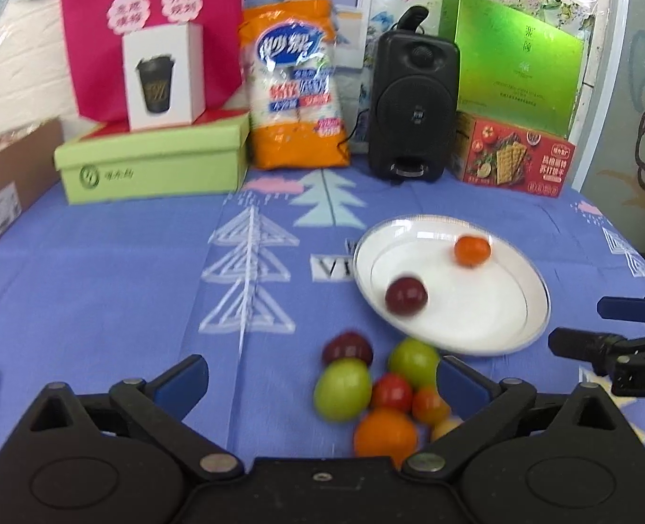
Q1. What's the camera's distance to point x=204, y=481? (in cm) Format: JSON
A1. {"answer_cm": 5.3}

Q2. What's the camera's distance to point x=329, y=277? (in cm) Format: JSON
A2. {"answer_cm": 33.6}

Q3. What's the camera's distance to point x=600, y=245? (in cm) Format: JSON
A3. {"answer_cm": 43.4}

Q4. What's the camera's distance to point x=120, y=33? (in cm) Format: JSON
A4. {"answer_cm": 38.4}

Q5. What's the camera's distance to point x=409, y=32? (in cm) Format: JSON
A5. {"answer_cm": 39.4}

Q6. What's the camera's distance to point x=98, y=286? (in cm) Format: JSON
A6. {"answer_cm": 29.7}

